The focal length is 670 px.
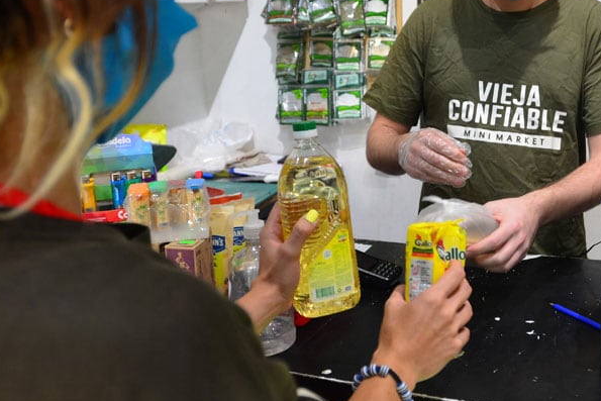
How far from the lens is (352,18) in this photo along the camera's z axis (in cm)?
313

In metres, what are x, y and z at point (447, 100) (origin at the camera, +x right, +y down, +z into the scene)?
(0.47, -0.32, 2.06)

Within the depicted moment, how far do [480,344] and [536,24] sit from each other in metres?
1.13

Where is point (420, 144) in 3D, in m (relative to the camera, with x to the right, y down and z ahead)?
(0.31, -0.14, 1.70)

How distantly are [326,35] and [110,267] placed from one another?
2.85 meters

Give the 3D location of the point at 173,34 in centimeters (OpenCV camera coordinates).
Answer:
(-15, -19, 79)

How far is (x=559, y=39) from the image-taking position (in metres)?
1.91

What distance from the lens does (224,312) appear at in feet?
2.02

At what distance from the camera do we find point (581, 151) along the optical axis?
202 cm

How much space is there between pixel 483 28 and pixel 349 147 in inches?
57.6

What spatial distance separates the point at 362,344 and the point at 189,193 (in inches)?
21.3

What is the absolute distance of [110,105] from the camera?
705 mm

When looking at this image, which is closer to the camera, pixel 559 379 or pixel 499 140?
pixel 559 379

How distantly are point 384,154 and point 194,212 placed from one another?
0.74 meters

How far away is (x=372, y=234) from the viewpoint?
11.4 feet

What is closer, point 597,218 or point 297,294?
point 297,294

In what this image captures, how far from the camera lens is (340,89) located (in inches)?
128

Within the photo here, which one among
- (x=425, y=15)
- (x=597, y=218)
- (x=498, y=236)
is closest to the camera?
(x=498, y=236)

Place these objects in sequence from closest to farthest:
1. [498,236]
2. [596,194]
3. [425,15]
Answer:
[498,236] → [596,194] → [425,15]

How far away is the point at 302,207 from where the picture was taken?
53.9 inches

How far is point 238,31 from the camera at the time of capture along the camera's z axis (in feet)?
11.6

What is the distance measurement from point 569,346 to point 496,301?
23cm

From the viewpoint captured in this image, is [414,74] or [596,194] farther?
[414,74]
